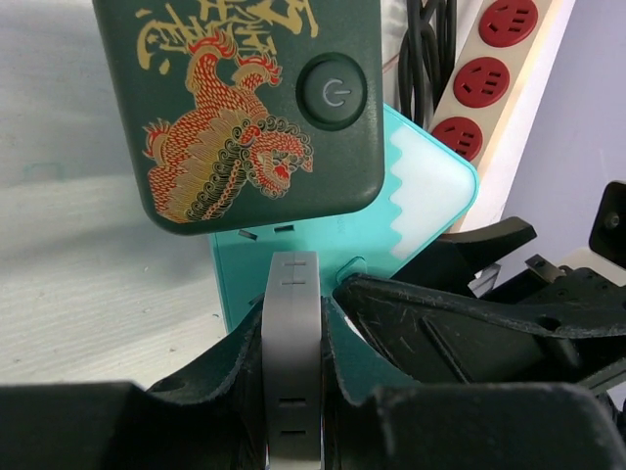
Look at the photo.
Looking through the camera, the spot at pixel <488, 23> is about 10.5 in away.
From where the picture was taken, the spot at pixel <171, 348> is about 8.8 in away.
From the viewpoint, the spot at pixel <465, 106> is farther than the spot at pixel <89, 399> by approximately 9.4 in.
